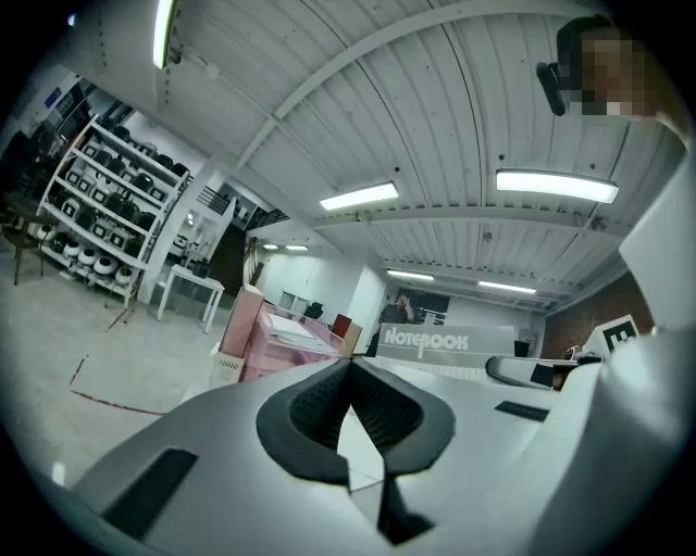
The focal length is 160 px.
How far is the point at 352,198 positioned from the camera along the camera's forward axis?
6.478ft

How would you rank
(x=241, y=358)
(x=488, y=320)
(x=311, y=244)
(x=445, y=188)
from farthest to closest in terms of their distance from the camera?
(x=311, y=244), (x=488, y=320), (x=445, y=188), (x=241, y=358)

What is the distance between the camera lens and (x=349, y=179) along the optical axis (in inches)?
86.87

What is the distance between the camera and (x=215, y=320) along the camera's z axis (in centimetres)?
267.4

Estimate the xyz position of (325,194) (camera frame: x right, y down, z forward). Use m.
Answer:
(-0.419, -1.479, 2.733)

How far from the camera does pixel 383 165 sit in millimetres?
1772

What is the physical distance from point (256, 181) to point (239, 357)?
338.8cm

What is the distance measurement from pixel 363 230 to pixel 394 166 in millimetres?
1824

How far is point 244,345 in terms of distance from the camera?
41.9 cm

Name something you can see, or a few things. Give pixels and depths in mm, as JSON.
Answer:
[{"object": "notebook", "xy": [445, 339], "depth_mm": 197}, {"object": "organizer", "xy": [272, 339], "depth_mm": 369}]

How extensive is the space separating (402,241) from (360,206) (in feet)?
4.047

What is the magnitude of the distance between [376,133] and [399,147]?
287 mm

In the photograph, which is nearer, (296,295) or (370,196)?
(370,196)

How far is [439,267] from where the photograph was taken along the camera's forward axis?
11.993 feet

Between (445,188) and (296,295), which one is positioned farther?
(296,295)

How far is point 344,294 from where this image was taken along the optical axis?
13.224 feet

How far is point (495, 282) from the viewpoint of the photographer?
2.698 m

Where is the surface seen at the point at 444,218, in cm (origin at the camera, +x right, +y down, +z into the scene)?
(129.4, -80.3, 198.8)
